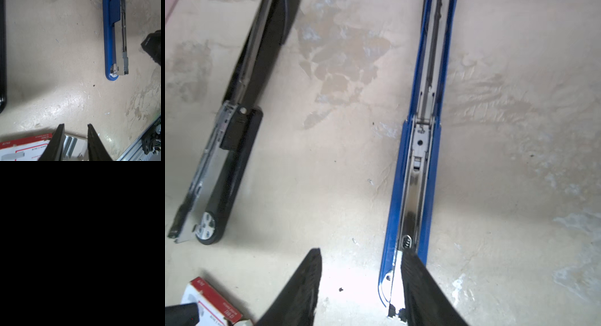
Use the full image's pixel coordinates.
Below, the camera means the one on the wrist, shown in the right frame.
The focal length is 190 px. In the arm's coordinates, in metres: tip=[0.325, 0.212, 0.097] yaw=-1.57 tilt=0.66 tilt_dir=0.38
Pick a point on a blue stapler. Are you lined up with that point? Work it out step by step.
Blue stapler: pixel (413, 191)
Going straight down, the gripper lands at: (384, 226)
Gap right in the picture ≈ 0.027 m
Gap up in the picture ≈ 0.030 m
Picture right, in the arm's axes = (cos(yaw), sin(yaw)) = (cos(-1.57), sin(-1.57)) = (0.001, -1.000)
Picture up, in the arm's axes = (-sin(yaw), cos(yaw)) = (1.000, 0.001)
Move = gap right * picture right + gap up * picture up = 0.027 * (0.001, -1.000) + 0.030 * (1.000, 0.001) = (0.030, -0.027) m
Goal = tip + move = (0.325, 0.212) + (0.030, -0.027) = (0.355, 0.185) m
Distance to move = sqrt(0.030^2 + (-0.027)^2) = 0.040 m
Lined up (within 0.02 m)? 0.040 >= 0.02, so no
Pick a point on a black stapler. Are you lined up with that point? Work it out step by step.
Black stapler: pixel (230, 161)
Going straight down, the gripper lands at: (384, 226)
Gap right in the picture ≈ -0.164 m
Gap up in the picture ≈ 0.057 m
Picture right, in the arm's axes = (cos(yaw), sin(yaw)) = (cos(-1.57), sin(-1.57)) = (0.001, -1.000)
Picture up, in the arm's axes = (-sin(yaw), cos(yaw)) = (1.000, 0.001)
Move = gap right * picture right + gap up * picture up = -0.164 * (0.001, -1.000) + 0.057 * (1.000, 0.001) = (0.057, 0.164) m
Goal = tip + move = (0.325, 0.212) + (0.057, 0.164) = (0.382, 0.376) m
Distance to move = sqrt(0.057^2 + 0.164^2) = 0.174 m
Lined up (within 0.02 m)? 0.174 >= 0.02, so no
